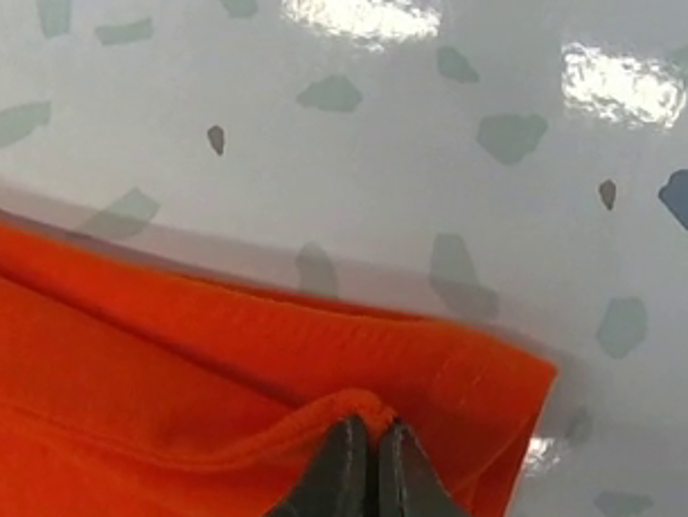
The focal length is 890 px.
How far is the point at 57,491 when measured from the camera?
0.181m

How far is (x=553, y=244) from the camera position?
0.539ft

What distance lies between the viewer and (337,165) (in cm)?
16.8

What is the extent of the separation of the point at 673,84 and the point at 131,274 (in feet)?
0.345

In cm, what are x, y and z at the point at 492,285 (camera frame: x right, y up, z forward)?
(2.8, -0.5, 16.8)

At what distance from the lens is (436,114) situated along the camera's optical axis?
16.3 cm

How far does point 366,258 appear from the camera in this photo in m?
0.170

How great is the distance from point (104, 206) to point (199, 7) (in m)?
0.042

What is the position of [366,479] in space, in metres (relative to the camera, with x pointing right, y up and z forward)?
(0.003, -0.030, 0.119)

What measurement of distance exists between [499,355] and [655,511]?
46mm

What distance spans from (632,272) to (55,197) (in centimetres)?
11.1

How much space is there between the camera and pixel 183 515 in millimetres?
176

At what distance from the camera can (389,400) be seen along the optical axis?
0.547 feet

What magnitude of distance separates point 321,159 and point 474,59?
0.033 meters

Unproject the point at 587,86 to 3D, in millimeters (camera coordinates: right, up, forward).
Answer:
(43, 30, 159)

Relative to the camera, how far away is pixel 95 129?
0.567ft

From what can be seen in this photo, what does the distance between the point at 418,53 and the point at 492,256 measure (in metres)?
0.039

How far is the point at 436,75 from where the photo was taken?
0.162 m
